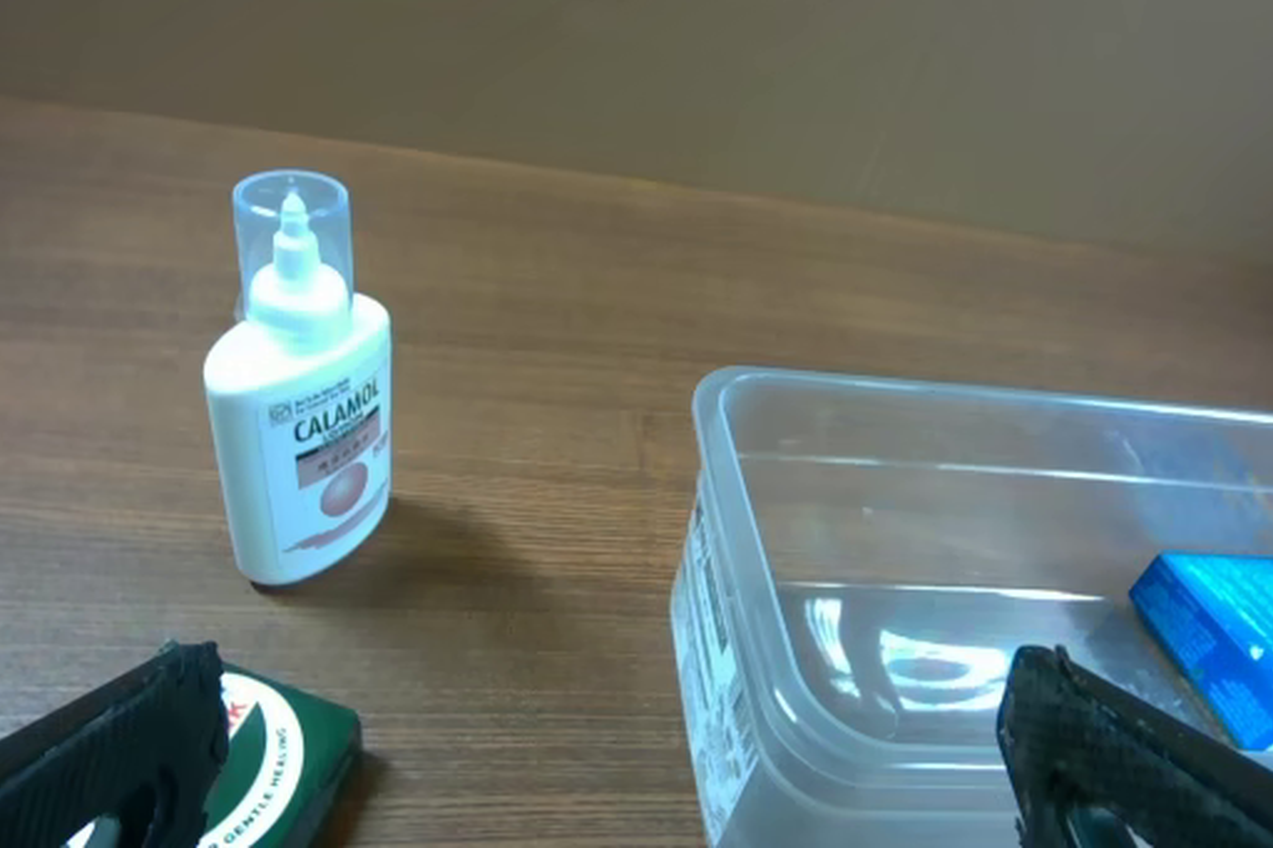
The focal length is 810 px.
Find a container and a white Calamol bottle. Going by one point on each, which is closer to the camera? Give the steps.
Container: at (933, 523), depth: about 30.0 cm
White Calamol bottle: at (299, 364), depth: about 22.9 cm
Depths: 22.9 < 30.0
Closer: white Calamol bottle
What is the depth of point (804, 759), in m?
0.159
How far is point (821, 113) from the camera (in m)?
0.573
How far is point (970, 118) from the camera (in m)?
0.579
